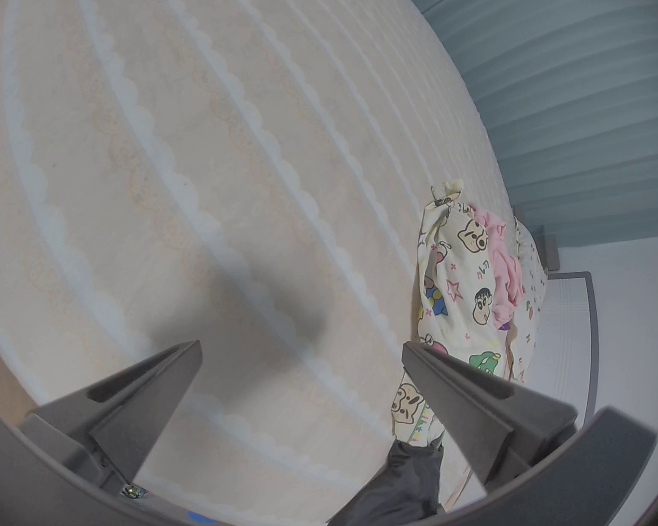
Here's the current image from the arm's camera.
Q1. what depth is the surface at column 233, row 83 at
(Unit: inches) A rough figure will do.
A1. Approximately 5 in

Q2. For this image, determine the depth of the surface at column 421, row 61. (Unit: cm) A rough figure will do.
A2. Approximately 39 cm

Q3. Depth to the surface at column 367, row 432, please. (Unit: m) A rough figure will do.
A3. Approximately 0.22 m

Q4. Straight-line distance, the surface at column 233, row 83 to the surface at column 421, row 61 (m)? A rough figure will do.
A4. Approximately 0.53 m

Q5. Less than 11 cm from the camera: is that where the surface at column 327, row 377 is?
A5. No

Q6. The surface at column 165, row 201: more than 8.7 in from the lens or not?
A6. No

